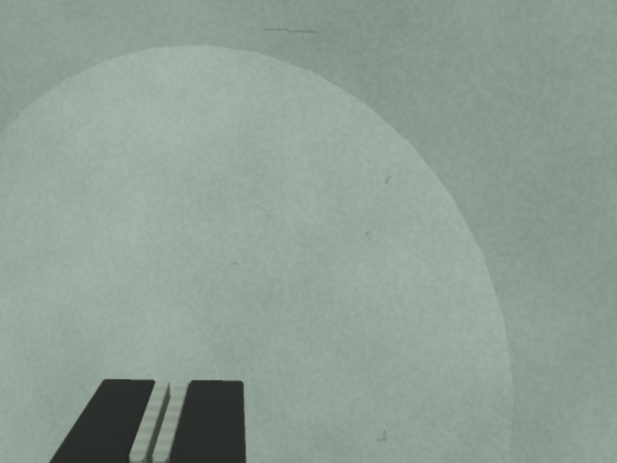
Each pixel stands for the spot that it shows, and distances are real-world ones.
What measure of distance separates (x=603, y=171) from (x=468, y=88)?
22 millimetres

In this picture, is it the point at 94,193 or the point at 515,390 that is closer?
the point at 515,390

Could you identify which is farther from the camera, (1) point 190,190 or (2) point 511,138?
(1) point 190,190

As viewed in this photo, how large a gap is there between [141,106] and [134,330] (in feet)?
0.133

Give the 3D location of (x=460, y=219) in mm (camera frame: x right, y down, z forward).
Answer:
(23, -2, 103)

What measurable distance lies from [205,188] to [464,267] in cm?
4.5

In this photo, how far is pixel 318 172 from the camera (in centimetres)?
11.0

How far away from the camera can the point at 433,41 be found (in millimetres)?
98

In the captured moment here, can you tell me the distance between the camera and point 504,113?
0.313 feet

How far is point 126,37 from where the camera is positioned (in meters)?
0.120

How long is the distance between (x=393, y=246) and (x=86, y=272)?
5.8cm

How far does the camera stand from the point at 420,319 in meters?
0.105

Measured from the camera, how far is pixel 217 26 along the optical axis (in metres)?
0.114

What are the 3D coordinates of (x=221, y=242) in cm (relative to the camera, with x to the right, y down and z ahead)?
(-1.5, 0.2, 11.5)

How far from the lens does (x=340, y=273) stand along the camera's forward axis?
109mm

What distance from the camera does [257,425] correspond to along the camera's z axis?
114 mm
